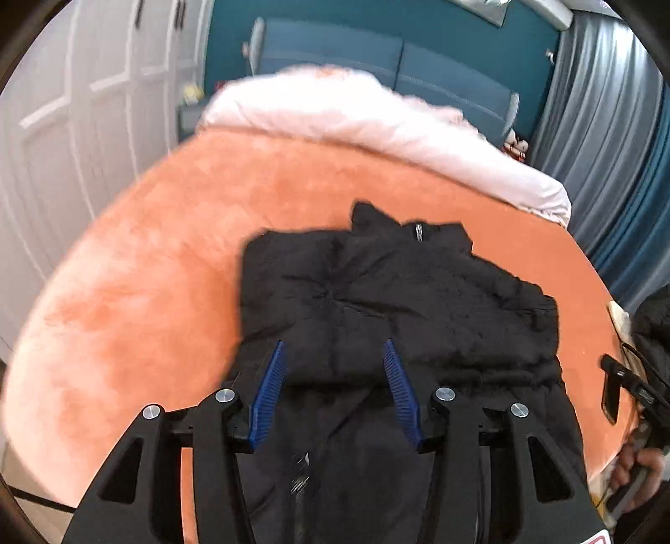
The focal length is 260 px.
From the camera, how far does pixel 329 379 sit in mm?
213

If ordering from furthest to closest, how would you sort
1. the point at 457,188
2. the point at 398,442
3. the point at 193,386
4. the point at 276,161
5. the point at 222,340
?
the point at 457,188 → the point at 276,161 → the point at 222,340 → the point at 193,386 → the point at 398,442

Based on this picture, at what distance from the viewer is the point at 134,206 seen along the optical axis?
0.415 metres

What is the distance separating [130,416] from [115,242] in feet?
1.046

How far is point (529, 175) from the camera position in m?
0.816

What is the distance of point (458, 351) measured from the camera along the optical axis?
226 millimetres

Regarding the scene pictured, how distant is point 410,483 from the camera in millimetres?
166

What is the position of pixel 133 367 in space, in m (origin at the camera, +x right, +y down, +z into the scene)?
(-0.235, 0.099, 0.226)

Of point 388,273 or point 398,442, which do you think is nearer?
point 398,442

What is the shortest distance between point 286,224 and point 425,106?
1317 mm

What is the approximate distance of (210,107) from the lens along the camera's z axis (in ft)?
2.469

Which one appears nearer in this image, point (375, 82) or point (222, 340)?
point (222, 340)

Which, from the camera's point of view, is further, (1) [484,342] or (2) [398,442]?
(1) [484,342]

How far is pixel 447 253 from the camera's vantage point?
0.294 m

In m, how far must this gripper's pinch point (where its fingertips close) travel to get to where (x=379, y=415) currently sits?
0.119

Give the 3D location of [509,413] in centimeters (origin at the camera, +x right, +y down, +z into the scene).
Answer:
(5.6, 4.2, 6.1)

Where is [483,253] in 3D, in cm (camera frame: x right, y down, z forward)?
(34.8, -6.9, 53.5)

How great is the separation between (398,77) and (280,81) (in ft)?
3.304

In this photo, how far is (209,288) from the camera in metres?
0.328

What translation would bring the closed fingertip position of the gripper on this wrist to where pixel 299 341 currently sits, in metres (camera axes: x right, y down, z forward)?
(-0.031, 0.017, 0.094)

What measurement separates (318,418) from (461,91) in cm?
201.5

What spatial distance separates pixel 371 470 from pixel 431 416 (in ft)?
0.502

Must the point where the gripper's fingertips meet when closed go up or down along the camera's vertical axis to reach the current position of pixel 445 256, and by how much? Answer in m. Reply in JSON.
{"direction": "up", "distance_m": 0.066}

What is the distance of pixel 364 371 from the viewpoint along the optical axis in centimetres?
21.5

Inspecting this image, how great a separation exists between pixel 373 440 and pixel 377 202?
50.8 cm

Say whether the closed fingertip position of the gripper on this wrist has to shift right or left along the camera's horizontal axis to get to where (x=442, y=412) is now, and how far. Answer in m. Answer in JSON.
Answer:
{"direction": "right", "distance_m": 0.034}

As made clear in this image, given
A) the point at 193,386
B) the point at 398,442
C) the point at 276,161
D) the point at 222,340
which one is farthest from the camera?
the point at 276,161
